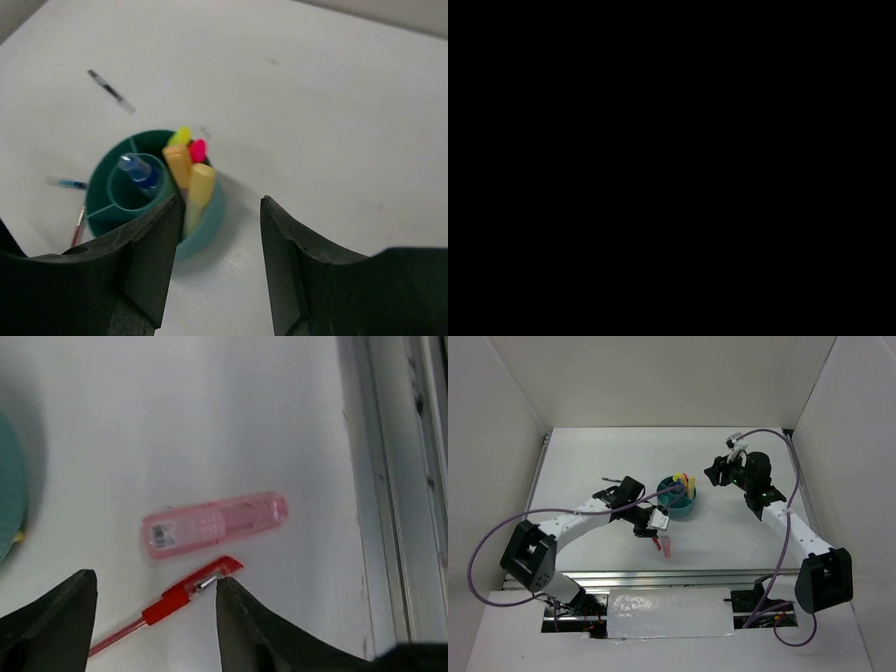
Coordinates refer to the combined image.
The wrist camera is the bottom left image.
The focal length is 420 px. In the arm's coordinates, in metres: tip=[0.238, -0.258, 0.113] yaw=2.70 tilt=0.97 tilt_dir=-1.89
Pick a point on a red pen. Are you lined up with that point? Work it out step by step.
Red pen: pixel (173, 601)
Where the gripper would land, going straight down: (189, 580)
Error right in the image: about -0.008 m
Error up in the image: about -0.013 m
Image right, in the arm's axes = (cos(yaw), sin(yaw)) = (cos(2.70), sin(2.70)) = (-0.904, 0.427)
Image up, in the arm's axes = (-sin(yaw), cos(yaw)) = (-0.427, -0.904)
Move = error right * image right + error up * image up = -0.008 * (-0.904, 0.427) + (-0.013) * (-0.427, -0.904) = (0.013, 0.008) m
Target = tip + move = (0.238, -0.258) + (0.013, 0.008) = (0.251, -0.250) m
Distance to move = sqrt(0.013^2 + 0.008^2) = 0.015 m
Lined up (within 0.02 m)? 0.015 < 0.02, so yes
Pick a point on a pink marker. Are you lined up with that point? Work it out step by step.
Pink marker: pixel (215, 524)
Where the gripper would land, going straight down: (189, 580)
Error right in the image: about 0.016 m
Error up in the image: about 0.033 m
Image right, in the arm's axes = (cos(yaw), sin(yaw)) = (cos(2.70), sin(2.70)) = (-0.904, 0.427)
Image up, in the arm's axes = (-sin(yaw), cos(yaw)) = (-0.427, -0.904)
Move = error right * image right + error up * image up = 0.016 * (-0.904, 0.427) + 0.033 * (-0.427, -0.904) = (-0.029, -0.023) m
Target = tip + move = (0.238, -0.258) + (-0.029, -0.023) = (0.209, -0.281) m
Distance to move = sqrt((-0.029)^2 + (-0.023)^2) = 0.037 m
Lined up (within 0.02 m)? 0.037 >= 0.02, so no
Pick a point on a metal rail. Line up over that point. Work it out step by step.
Metal rail: pixel (384, 483)
Where the gripper would land, going straight down: (189, 580)
Error right in the image: about 0.113 m
Error up in the image: about 0.057 m
Image right, in the arm's axes = (cos(yaw), sin(yaw)) = (cos(2.70), sin(2.70)) = (-0.904, 0.427)
Image up, in the arm's axes = (-sin(yaw), cos(yaw)) = (-0.427, -0.904)
Move = error right * image right + error up * image up = 0.113 * (-0.904, 0.427) + 0.057 * (-0.427, -0.904) = (-0.126, -0.003) m
Target = tip + move = (0.238, -0.258) + (-0.126, -0.003) = (0.112, -0.261) m
Distance to move = sqrt((-0.126)^2 + (-0.003)^2) = 0.126 m
Lined up before moving (within 0.02 m)? 0.126 >= 0.02, so no
